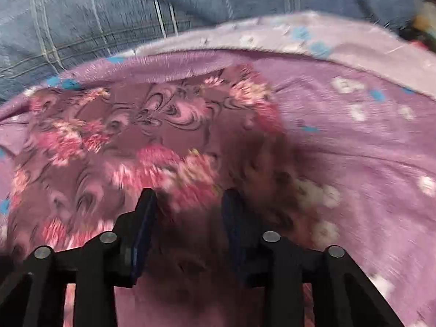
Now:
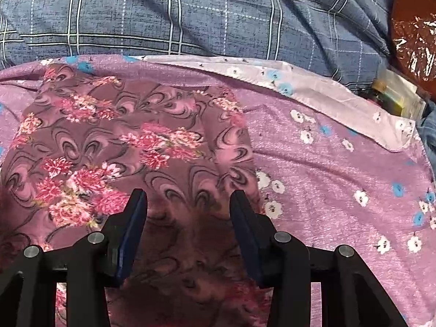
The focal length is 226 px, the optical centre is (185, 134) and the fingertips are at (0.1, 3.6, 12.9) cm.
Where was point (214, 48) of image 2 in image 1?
[218, 15]
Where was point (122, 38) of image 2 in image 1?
[104, 37]
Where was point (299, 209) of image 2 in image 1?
[357, 221]
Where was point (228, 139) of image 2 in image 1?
[258, 162]
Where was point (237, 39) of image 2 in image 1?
out of view
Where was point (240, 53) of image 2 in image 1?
[253, 12]
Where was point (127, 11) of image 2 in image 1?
[98, 4]
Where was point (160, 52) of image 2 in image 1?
[153, 39]
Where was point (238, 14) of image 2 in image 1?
out of view
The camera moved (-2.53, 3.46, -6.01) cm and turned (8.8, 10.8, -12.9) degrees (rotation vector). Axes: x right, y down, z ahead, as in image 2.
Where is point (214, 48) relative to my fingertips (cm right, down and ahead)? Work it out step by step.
Same point in image 1: (218, 15)
Lens distortion: too large to triangulate
Estimated depth ≈ 29.8 cm
Right of the camera ≈ 4.1 cm
Down from the camera ≈ -12.1 cm
Offset = (right, down, depth) − fingertips = (4.1, -12.1, 29.8) − (0.1, 3.6, 12.9) = (4.0, -15.7, 16.9) cm
Between the fingers? no
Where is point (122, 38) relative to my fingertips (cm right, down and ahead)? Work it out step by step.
Same point in image 1: (104, 37)
Lens distortion: large, but it mostly cancels out here
With the camera's turn undone = (104, 37) rotated by (-8.8, -10.8, 12.9) degrees = (80, 50)
Disparity in x = 80 − 122 = -42 px
Pixels from centre = 80 − 185 = -105 px
Depth = (focal length × move right − pixels from centre × move ahead) / disparity = (226 × (-2.53) − (-105) × (-6.01)) / (-42) = (-571.78 − 631.05) / (-42) = -1202.83 / (-42) = 28.6 cm
Right of the camera ≈ -8.7 cm
Down from the camera ≈ -13.4 cm
Offset = (right, down, depth) − fingertips = (-8.7, -13.4, 28.6) − (0.1, 3.6, 12.9) = (-8.8, -17.0, 15.7) cm
Between the fingers? no
